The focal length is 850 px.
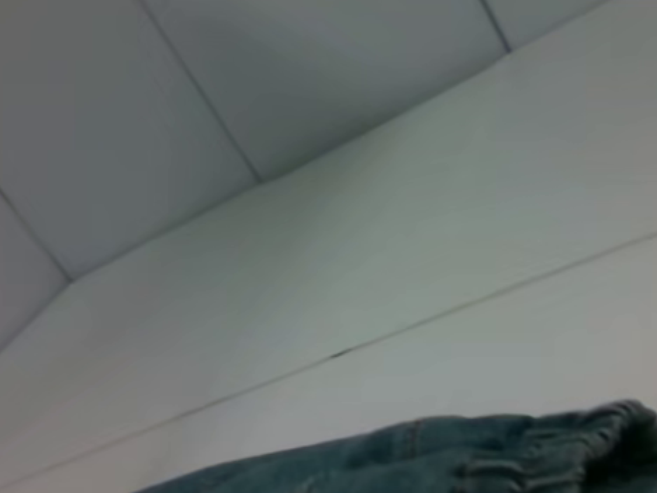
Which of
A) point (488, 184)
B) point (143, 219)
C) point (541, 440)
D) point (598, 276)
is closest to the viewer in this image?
point (541, 440)

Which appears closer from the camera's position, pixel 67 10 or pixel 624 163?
pixel 624 163

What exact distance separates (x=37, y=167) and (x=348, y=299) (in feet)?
2.507

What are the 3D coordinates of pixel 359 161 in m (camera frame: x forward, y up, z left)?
(1.018, 0.102, -0.037)

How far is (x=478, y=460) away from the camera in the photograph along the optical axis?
31.1cm

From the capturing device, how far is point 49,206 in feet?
4.239

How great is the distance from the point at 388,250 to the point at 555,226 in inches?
6.70

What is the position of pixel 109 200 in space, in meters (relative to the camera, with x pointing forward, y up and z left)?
(1.263, 0.068, 0.326)

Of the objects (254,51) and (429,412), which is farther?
(254,51)

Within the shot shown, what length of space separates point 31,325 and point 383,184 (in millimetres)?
653

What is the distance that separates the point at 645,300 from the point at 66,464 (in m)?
0.478

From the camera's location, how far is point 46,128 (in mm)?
1223

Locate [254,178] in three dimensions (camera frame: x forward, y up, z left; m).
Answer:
(1.191, 0.096, 0.105)

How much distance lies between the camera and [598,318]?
0.442 metres

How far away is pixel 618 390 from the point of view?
15.19 inches

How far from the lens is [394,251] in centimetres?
69.6

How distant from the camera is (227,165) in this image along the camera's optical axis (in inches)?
46.83

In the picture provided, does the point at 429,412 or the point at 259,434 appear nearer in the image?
the point at 429,412

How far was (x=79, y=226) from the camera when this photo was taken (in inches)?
51.13

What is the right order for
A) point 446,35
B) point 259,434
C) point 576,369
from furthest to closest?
point 446,35 → point 259,434 → point 576,369

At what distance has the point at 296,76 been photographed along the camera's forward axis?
1.101 meters

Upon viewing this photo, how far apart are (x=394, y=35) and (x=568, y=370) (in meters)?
0.707

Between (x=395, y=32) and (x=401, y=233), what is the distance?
40.9cm
